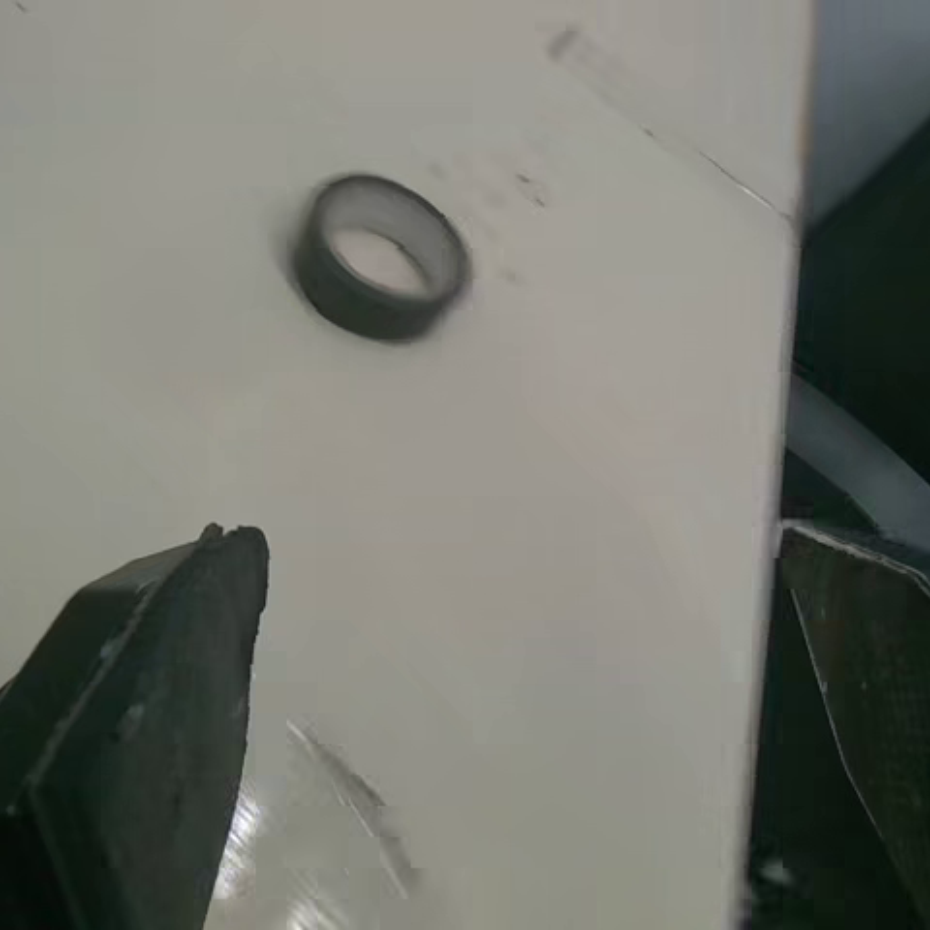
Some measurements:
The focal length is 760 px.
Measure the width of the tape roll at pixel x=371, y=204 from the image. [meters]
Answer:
0.048m.
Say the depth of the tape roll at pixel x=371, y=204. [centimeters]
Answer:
23.5cm.
